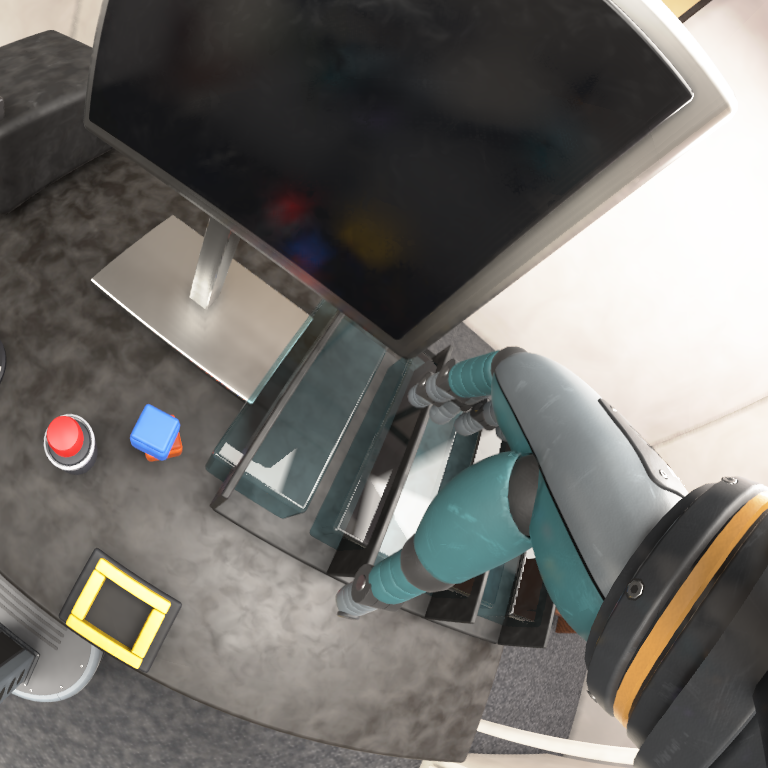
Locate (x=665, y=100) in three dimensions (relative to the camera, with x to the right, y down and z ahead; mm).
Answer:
(209, -211, 180)

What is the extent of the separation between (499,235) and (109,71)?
1.681 feet

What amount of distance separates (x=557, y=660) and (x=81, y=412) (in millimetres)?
2338

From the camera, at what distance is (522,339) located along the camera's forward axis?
85.76 inches

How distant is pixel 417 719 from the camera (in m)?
0.50

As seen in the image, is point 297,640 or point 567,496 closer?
point 567,496

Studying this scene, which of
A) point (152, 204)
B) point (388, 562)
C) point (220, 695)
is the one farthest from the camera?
point (152, 204)

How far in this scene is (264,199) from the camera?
1.251 feet

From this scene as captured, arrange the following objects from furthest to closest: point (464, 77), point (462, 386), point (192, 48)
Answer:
point (192, 48)
point (464, 77)
point (462, 386)

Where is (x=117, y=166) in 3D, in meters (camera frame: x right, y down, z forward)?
(-0.574, -0.468, 0.608)

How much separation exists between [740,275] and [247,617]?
7.591 ft

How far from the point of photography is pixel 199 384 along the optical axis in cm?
56.2

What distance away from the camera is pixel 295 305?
2.309 ft

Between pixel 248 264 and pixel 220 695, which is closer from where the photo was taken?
pixel 220 695

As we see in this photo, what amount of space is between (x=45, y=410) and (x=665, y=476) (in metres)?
0.64

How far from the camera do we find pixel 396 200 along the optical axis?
0.34 meters

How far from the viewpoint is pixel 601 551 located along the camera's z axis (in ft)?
0.21

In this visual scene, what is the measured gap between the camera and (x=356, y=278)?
42.4 cm

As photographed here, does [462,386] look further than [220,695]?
No

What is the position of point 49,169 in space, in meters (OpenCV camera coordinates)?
(-0.636, -0.408, 0.463)

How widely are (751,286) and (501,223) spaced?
2053 mm

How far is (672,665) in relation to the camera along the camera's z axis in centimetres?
3.6

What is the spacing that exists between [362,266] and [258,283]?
1.132 feet
